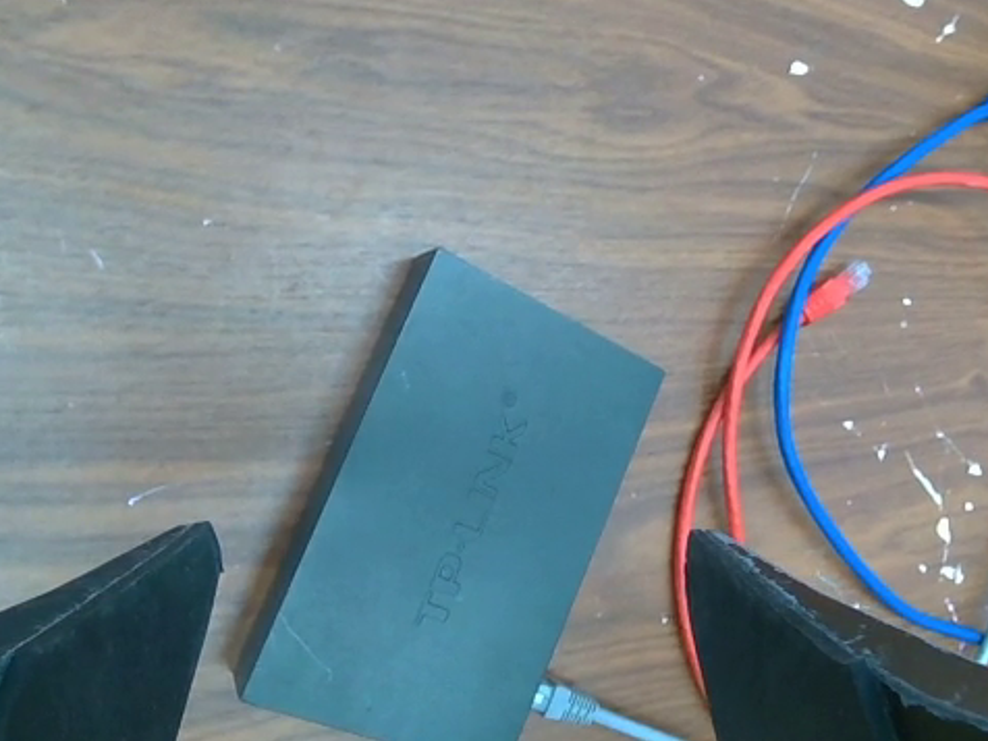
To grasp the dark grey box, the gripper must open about 101 millimetres.
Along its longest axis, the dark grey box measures 156 millimetres.
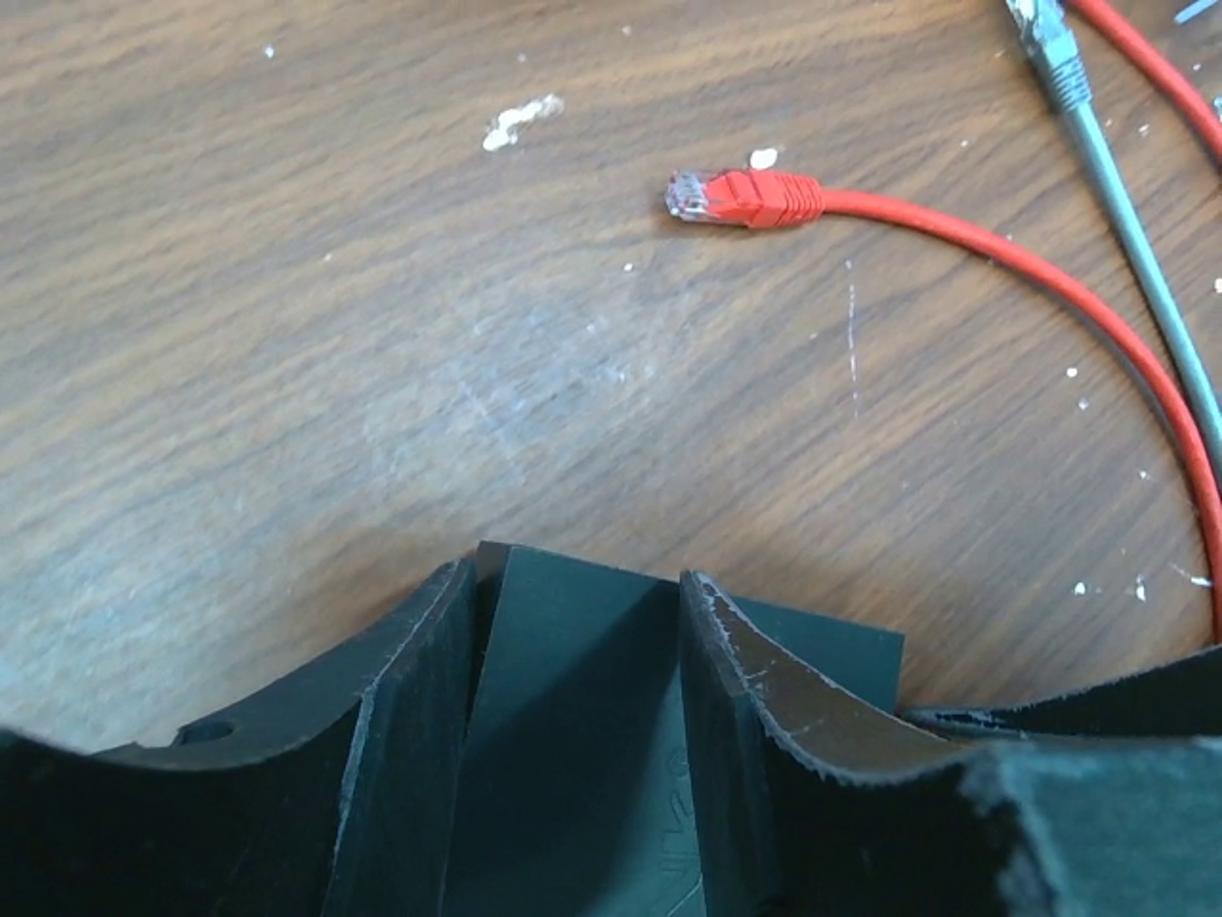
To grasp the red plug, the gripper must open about 14 millimetres.
